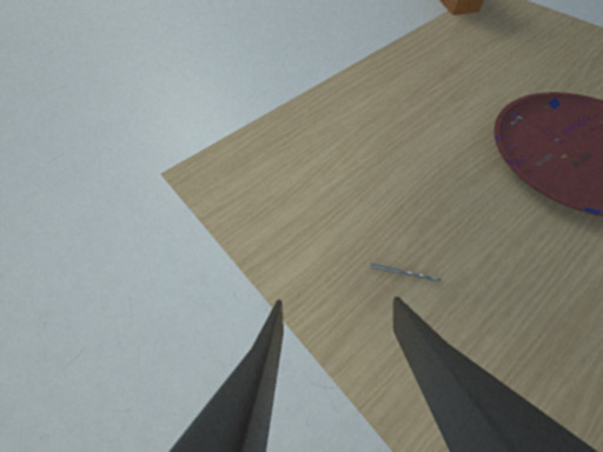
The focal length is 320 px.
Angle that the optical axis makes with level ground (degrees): 58 degrees
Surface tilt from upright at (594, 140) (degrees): 90 degrees
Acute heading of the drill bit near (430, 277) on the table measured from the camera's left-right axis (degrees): 14 degrees
